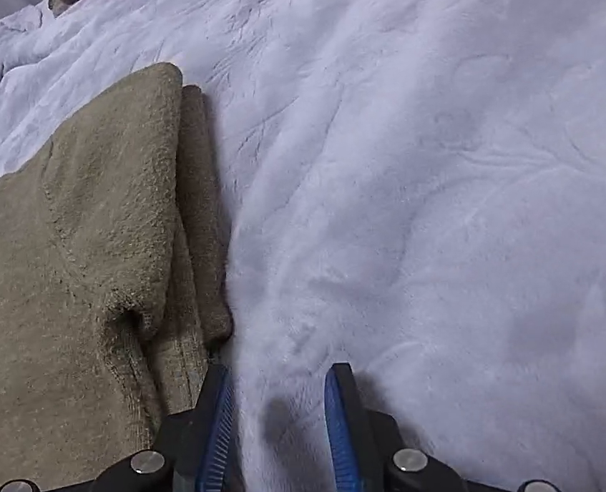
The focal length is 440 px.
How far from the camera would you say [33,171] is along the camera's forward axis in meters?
0.245

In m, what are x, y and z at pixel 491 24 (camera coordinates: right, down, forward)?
(0.070, -0.082, 0.138)

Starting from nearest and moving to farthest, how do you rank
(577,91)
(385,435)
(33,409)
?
(385,435) → (577,91) → (33,409)

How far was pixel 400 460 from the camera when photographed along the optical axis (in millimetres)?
75

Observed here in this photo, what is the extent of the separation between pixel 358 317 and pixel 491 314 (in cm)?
4.0

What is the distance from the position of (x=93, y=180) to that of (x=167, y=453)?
157 mm

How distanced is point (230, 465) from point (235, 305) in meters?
0.060

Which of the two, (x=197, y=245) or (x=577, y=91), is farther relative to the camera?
(x=197, y=245)

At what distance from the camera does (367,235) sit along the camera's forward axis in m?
0.141

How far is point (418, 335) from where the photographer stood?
118 millimetres

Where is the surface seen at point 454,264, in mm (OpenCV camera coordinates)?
(43, 5, 121)

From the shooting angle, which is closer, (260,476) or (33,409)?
(260,476)

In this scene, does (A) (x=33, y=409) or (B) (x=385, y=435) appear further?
(A) (x=33, y=409)

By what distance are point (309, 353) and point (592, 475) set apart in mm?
90

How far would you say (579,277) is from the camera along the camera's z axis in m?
0.098

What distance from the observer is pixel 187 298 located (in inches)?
6.12

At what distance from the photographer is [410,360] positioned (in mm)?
116

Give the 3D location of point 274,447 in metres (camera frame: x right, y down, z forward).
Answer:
(-0.008, 0.061, 0.124)

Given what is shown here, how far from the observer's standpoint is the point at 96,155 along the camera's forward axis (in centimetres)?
20.5

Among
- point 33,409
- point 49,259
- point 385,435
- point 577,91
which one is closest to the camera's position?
point 385,435

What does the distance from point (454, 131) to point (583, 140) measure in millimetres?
43

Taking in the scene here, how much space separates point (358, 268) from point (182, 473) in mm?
84

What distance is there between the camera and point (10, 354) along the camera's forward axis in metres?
0.161
